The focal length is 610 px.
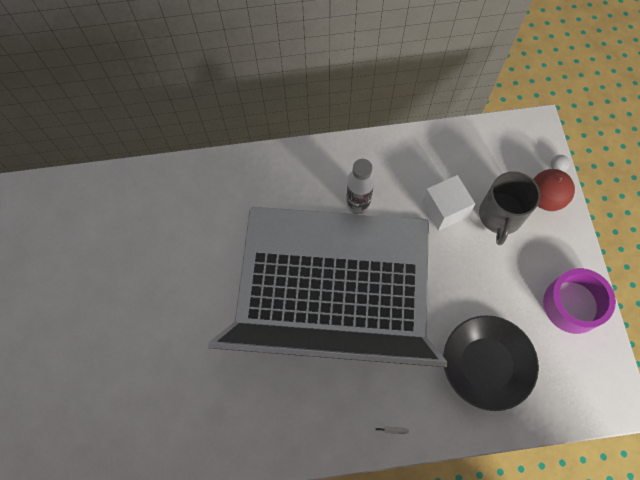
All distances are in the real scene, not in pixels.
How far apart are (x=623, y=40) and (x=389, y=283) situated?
1.567m

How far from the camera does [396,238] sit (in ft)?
3.330

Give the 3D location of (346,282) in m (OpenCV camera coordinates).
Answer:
(0.043, 0.069, 0.988)

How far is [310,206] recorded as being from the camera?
1.050m

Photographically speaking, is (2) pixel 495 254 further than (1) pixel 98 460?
Yes

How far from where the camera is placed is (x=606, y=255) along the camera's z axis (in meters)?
1.776

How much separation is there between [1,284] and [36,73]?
43.4 cm

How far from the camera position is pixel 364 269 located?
0.996 metres

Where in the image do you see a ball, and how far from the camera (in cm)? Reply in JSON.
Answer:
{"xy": [560, 162], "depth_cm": 104.1}

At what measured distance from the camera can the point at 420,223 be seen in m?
1.024

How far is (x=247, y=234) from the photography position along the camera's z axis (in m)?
1.020

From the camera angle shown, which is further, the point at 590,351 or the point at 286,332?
the point at 590,351

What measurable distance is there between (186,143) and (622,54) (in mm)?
1476

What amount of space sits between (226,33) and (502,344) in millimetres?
747

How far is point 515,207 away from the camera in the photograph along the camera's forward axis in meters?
1.041

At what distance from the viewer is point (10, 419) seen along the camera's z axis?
93.2 centimetres

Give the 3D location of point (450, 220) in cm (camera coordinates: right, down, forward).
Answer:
(21.6, -3.2, 100.8)

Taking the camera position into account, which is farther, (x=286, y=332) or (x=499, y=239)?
(x=499, y=239)
